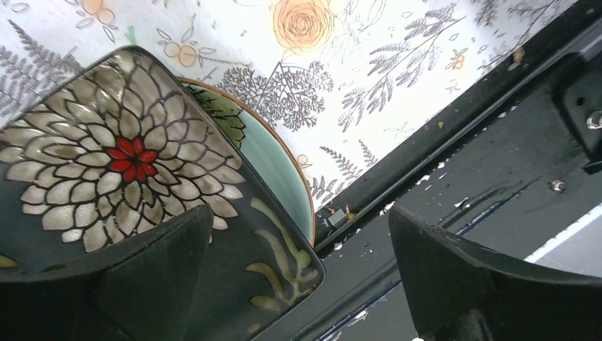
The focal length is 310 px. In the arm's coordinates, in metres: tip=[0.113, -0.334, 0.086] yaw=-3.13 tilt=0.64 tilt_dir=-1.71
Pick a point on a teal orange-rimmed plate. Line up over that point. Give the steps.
Teal orange-rimmed plate: at (278, 165)
Spot straight below the gripper: (290, 185)
Error right in the picture: about -0.008 m
Error up in the picture: about 0.013 m
Picture right, in the arm's axes = (cos(yaw), sin(yaw)) = (cos(-3.13), sin(-3.13)) = (-1.000, -0.012)
Picture up, in the arm's axes = (-sin(yaw), cos(yaw)) = (0.012, -1.000)
Move = error right * picture right + error up * picture up = -0.008 * (-1.000, -0.012) + 0.013 * (0.012, -1.000) = (0.008, -0.013) m
Target = tip + move = (0.113, -0.334) + (0.008, -0.013) = (0.121, -0.347) m
Distance to move = sqrt(0.008^2 + (-0.013)^2) = 0.015 m
Lined up already (within 0.02 m)? 0.015 < 0.02, so yes
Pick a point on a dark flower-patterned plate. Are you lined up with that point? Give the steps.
Dark flower-patterned plate: at (121, 156)
Spot straight below the gripper: (290, 185)
Error right in the picture: about -0.104 m
Error up in the picture: about 0.020 m
Picture right, in the arm's axes = (cos(yaw), sin(yaw)) = (cos(-3.13), sin(-3.13)) = (-1.000, -0.012)
Picture up, in the arm's axes = (-sin(yaw), cos(yaw)) = (0.012, -1.000)
Move = error right * picture right + error up * picture up = -0.104 * (-1.000, -0.012) + 0.020 * (0.012, -1.000) = (0.104, -0.019) m
Target = tip + move = (0.113, -0.334) + (0.104, -0.019) = (0.217, -0.353) m
Distance to move = sqrt(0.104^2 + (-0.019)^2) = 0.106 m
Lined up (within 0.02 m)? 0.106 >= 0.02, so no
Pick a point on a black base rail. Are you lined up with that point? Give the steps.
Black base rail: at (461, 163)
Spot straight below the gripper: (290, 185)
Error right in the picture: about 0.132 m
Error up in the picture: about 0.006 m
Picture right, in the arm's axes = (cos(yaw), sin(yaw)) = (cos(-3.13), sin(-3.13)) = (-1.000, -0.012)
Picture up, in the arm's axes = (-sin(yaw), cos(yaw)) = (0.012, -1.000)
Move = error right * picture right + error up * picture up = 0.132 * (-1.000, -0.012) + 0.006 * (0.012, -1.000) = (-0.132, -0.008) m
Target = tip + move = (0.113, -0.334) + (-0.132, -0.008) = (-0.019, -0.342) m
Distance to move = sqrt((-0.132)^2 + (-0.008)^2) = 0.132 m
Lined up (within 0.02 m)? 0.132 >= 0.02, so no
